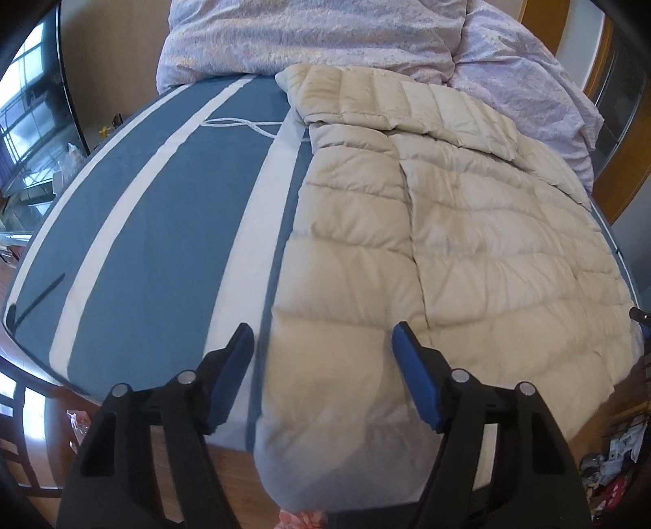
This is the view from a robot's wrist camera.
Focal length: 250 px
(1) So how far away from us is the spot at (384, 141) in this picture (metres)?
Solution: 0.197
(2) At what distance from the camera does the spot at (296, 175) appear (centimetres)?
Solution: 20.0
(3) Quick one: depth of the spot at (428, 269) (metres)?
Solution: 0.137
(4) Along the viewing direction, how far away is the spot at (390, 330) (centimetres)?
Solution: 11.8
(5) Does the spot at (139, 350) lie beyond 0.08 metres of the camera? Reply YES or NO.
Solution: YES.
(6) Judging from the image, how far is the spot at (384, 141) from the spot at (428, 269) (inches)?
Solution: 5.0
